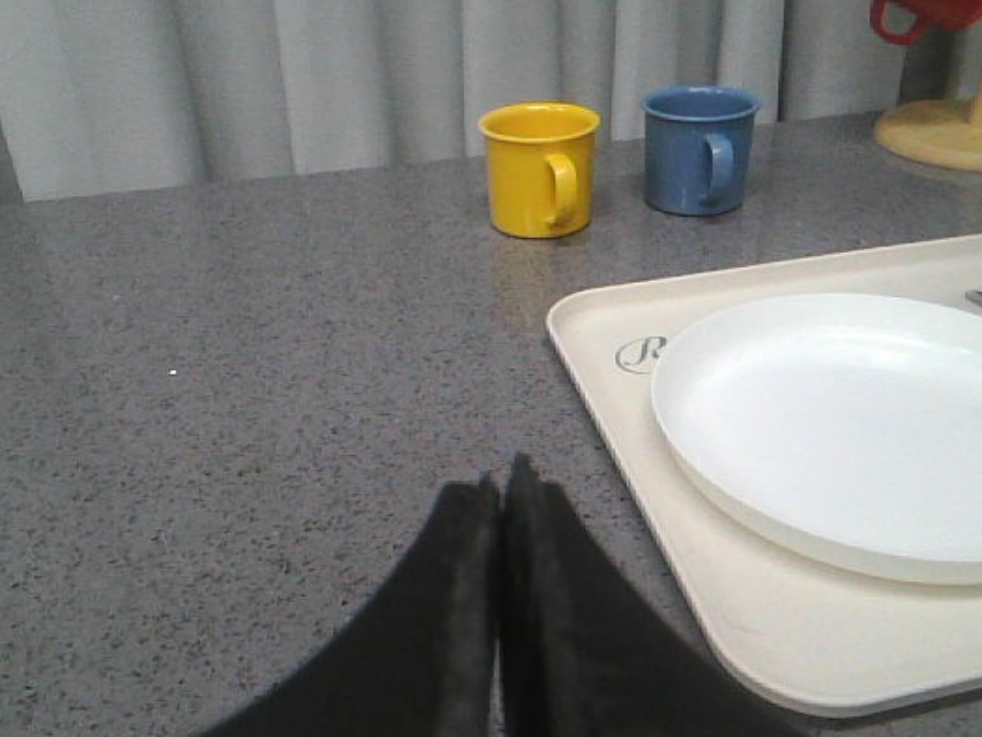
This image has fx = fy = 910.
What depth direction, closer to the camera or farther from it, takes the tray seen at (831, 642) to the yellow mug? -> farther
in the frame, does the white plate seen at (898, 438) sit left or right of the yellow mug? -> right
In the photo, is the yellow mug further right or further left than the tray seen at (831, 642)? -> left
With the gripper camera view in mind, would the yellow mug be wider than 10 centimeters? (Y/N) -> N
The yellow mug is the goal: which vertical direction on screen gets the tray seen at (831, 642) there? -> up
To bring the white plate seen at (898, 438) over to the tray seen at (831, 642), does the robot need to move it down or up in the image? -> down
